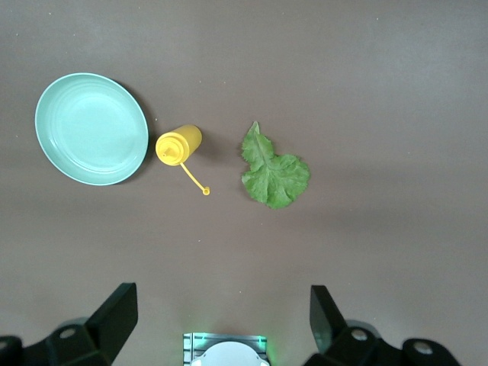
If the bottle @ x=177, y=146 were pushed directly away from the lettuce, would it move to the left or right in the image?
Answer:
Left
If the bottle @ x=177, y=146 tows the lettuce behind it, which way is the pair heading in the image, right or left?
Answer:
Left
